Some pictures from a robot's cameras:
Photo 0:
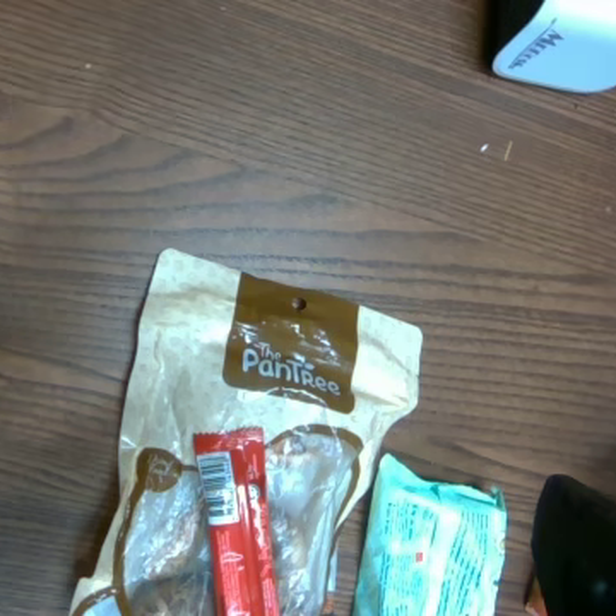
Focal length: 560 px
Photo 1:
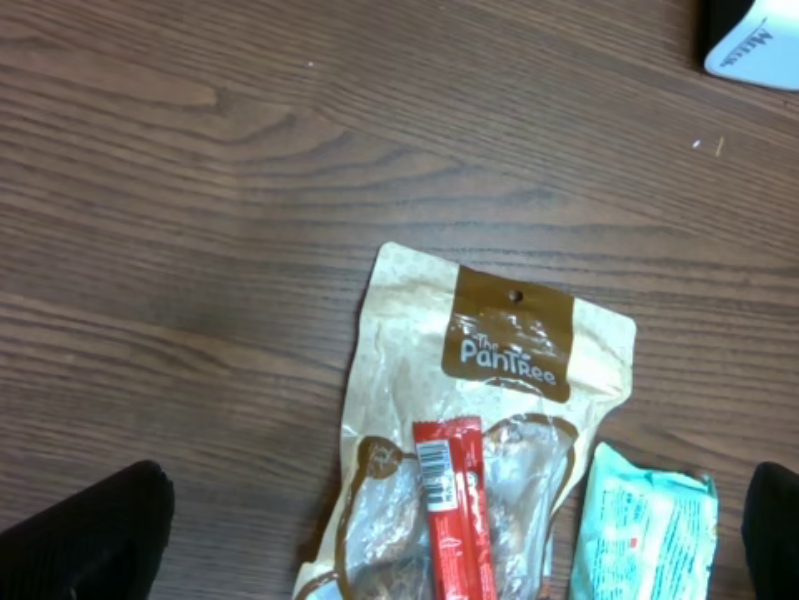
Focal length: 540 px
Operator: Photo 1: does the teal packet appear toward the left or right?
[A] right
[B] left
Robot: [A] right
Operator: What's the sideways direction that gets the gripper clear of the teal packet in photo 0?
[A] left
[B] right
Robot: [A] left
